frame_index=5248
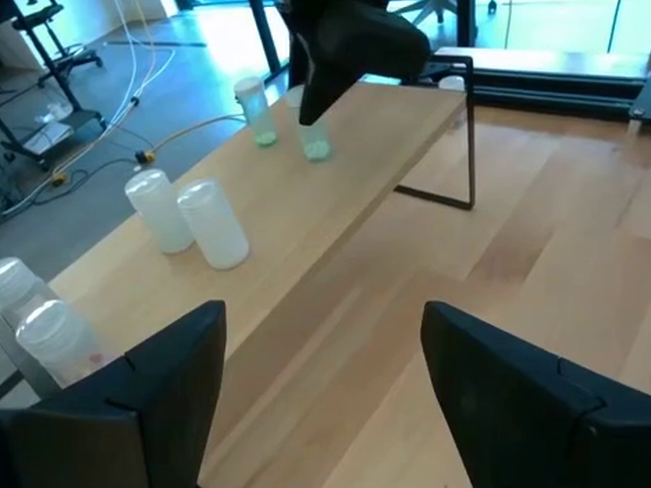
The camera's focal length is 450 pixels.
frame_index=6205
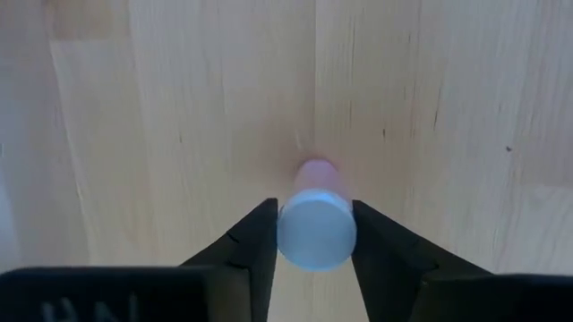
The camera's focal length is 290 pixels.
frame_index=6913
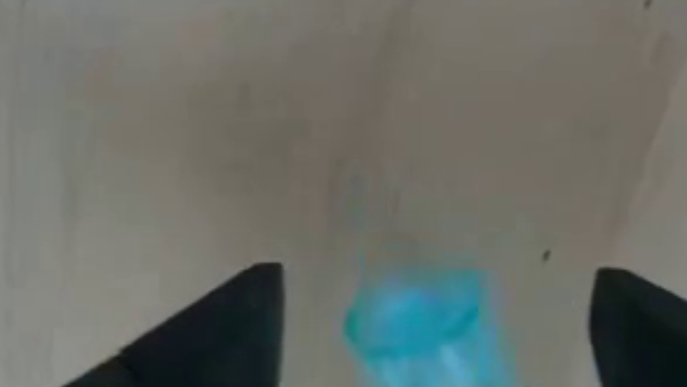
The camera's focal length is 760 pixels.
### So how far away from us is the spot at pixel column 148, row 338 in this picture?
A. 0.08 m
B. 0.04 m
A

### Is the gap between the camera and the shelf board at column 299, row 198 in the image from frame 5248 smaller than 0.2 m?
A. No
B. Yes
A

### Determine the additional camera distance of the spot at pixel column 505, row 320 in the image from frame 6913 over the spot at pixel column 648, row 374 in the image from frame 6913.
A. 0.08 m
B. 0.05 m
B

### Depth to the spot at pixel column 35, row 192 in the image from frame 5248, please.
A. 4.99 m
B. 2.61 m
B

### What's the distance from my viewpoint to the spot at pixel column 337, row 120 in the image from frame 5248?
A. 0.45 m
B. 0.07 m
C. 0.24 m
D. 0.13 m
A

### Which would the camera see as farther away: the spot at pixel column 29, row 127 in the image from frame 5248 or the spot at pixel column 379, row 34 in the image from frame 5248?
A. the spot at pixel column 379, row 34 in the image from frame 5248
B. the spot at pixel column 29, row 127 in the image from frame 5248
B

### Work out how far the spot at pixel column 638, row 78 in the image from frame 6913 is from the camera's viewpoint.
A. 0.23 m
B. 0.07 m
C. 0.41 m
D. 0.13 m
D

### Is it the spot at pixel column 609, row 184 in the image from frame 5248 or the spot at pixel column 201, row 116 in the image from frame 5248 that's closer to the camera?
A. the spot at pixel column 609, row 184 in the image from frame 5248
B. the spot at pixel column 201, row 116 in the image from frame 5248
A

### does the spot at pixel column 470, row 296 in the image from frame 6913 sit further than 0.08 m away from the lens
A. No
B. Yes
B

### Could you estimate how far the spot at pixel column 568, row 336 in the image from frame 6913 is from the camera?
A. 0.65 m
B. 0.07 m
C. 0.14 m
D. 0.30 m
C

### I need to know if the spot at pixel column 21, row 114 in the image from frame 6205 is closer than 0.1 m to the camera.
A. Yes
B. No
B

